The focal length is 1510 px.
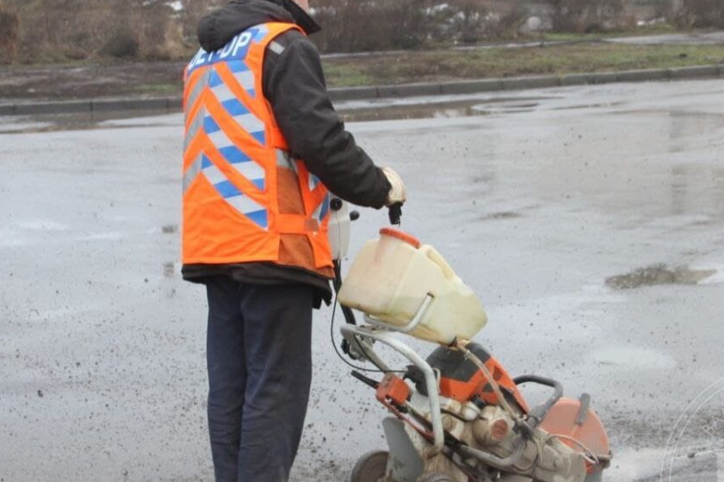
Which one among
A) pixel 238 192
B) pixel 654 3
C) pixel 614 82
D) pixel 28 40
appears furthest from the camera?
pixel 654 3

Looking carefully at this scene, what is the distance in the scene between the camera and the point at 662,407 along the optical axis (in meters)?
6.48

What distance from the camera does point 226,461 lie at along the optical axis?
16.5 ft

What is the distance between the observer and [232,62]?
15.7 ft

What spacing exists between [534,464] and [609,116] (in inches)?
485

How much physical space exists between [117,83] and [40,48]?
5115mm

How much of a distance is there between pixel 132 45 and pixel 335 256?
22.3 m

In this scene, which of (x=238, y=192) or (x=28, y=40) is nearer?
(x=238, y=192)

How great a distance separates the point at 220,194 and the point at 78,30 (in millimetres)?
24058

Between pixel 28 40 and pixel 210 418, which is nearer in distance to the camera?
pixel 210 418

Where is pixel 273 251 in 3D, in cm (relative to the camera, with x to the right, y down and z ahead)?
(-28, 3, 471)

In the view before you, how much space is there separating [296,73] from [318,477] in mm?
1800

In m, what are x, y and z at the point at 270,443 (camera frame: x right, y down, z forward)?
(-0.30, 0.66, 4.91)

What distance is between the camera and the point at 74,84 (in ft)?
73.6

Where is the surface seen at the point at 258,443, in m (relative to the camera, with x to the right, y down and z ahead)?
(-0.34, 0.66, 4.90)

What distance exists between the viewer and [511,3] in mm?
31874

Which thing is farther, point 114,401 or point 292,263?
point 114,401

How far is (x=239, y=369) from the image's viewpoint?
16.4 ft

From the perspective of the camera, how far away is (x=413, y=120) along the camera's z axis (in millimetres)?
17723

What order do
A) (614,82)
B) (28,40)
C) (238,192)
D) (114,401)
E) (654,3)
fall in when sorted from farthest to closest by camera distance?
(654,3)
(28,40)
(614,82)
(114,401)
(238,192)

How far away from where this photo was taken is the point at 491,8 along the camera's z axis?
30787 mm

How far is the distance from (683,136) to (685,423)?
897 cm

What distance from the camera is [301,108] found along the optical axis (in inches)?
185
